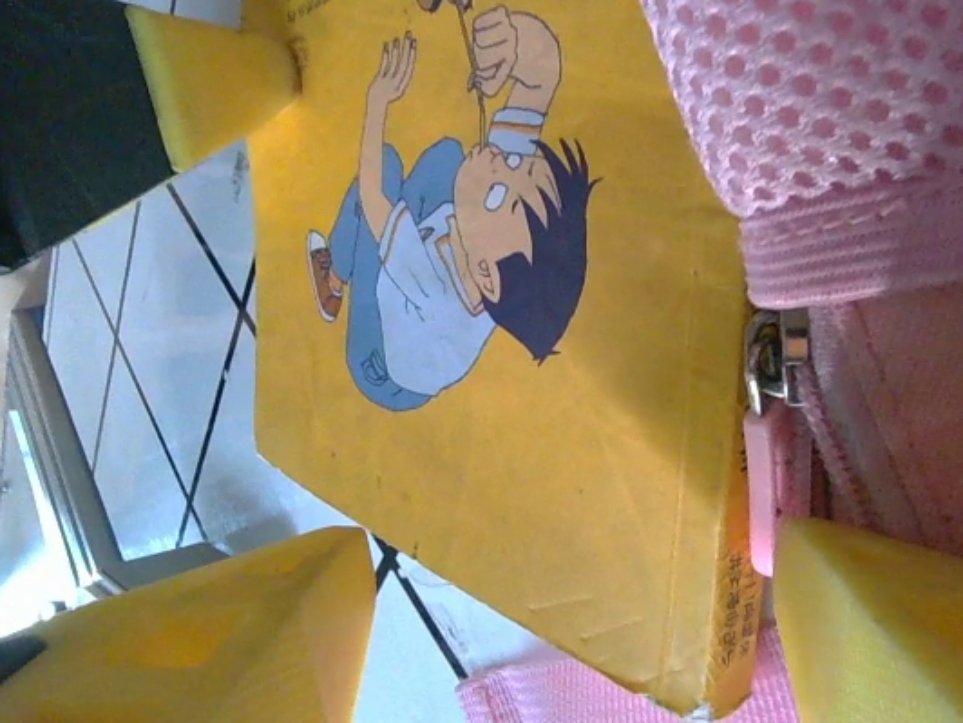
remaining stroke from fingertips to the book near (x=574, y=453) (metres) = 0.026
